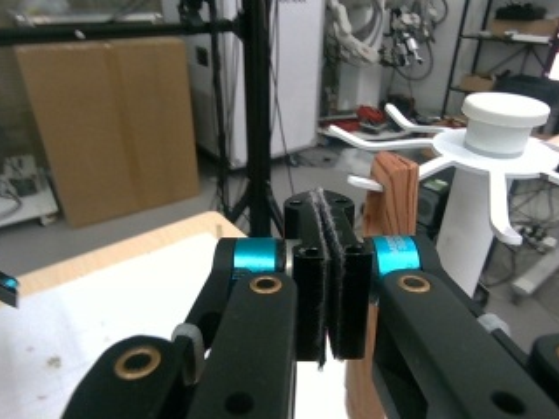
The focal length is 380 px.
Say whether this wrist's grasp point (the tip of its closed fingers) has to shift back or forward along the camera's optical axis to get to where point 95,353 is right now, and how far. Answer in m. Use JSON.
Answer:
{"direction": "forward", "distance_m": 0.439}

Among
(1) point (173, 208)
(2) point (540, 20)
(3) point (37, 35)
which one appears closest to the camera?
(3) point (37, 35)

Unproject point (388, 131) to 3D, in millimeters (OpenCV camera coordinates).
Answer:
(835, -596, 2909)

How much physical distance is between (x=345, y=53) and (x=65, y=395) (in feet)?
9.162

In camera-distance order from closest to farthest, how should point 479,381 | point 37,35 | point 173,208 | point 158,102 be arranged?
1. point 479,381
2. point 37,35
3. point 158,102
4. point 173,208

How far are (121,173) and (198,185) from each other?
45.3cm

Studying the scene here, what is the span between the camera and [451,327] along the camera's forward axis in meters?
0.056

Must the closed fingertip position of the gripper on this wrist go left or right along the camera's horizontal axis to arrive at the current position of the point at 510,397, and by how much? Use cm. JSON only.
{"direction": "right", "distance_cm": 1.9}

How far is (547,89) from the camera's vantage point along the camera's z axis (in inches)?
94.11

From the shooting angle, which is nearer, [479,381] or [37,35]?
[479,381]

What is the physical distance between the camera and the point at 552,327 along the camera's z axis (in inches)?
55.68

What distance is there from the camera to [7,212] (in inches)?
76.57

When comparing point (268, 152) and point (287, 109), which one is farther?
point (287, 109)

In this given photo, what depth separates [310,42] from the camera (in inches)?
93.38

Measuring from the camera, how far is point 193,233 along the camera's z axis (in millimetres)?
844

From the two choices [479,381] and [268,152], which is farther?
[268,152]

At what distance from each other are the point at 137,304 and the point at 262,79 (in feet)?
3.417

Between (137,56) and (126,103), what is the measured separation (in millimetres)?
230

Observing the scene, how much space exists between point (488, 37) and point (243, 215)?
84.98 inches

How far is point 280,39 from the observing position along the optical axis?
7.287ft

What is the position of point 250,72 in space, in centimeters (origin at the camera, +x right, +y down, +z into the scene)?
(-10.8, -51.4, 141.9)

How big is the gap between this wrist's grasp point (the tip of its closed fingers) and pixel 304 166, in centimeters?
261.7

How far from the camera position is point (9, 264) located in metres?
1.707

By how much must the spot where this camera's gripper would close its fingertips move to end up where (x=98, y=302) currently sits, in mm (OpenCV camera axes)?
(-316, 153, 530)

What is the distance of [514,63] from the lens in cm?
269.2

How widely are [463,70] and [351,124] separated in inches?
38.70

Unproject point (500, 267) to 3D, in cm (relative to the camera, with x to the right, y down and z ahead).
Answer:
(99.5, 26.4, 171.0)
